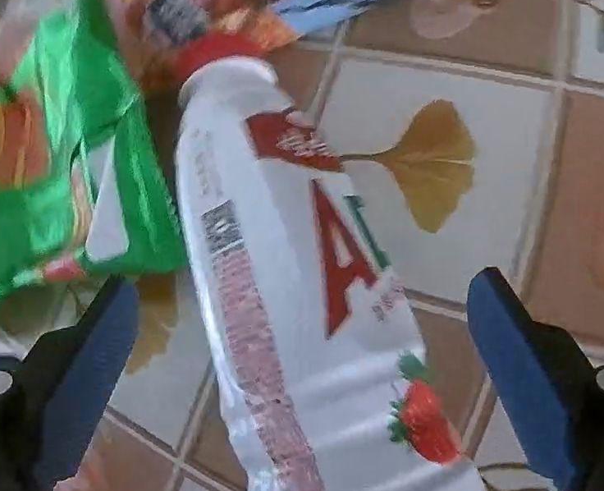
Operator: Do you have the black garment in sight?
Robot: nope
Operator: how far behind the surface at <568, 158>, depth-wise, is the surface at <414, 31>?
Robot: Around 3.4 cm deeper.
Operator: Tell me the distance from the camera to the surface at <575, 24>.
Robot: 17.8 cm from the camera.
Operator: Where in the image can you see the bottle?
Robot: <304, 291>
